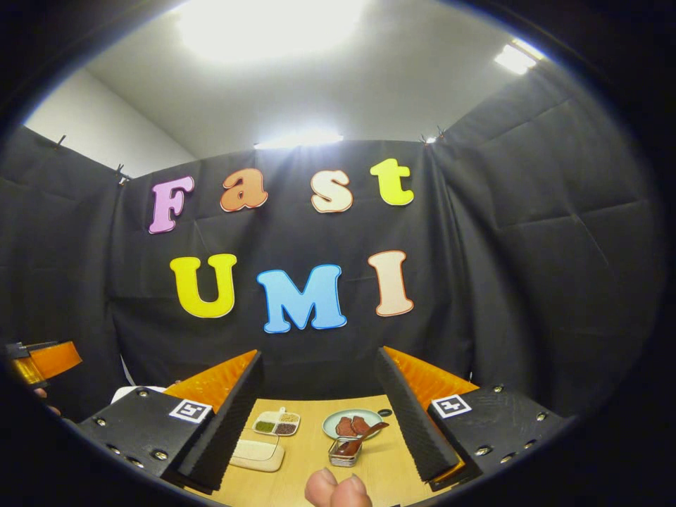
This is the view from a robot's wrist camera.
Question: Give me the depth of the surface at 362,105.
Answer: 212.2cm.

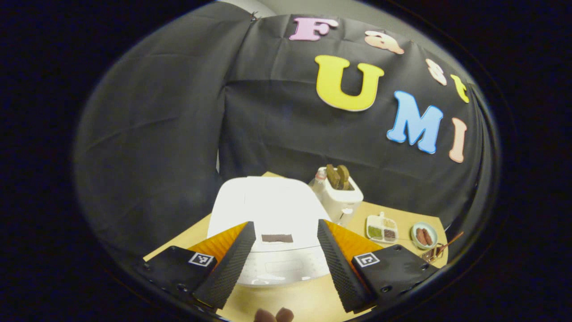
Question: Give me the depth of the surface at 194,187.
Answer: 76.7cm.

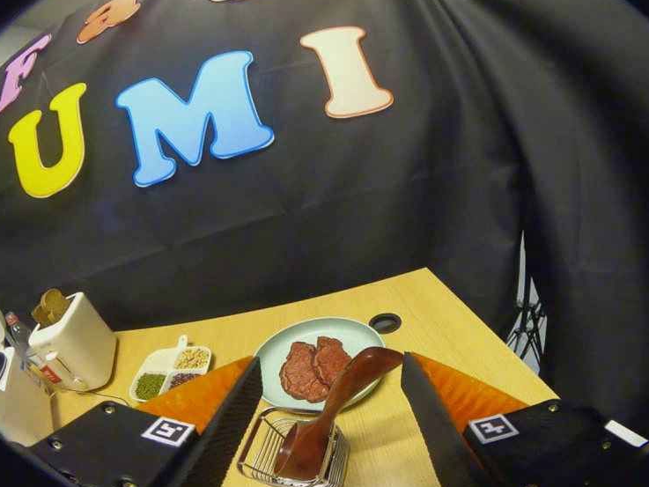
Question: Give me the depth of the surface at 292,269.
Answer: 68.4cm.

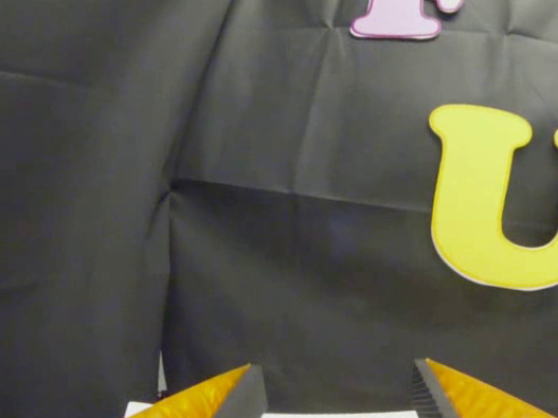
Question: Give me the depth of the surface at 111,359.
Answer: 64.3cm.

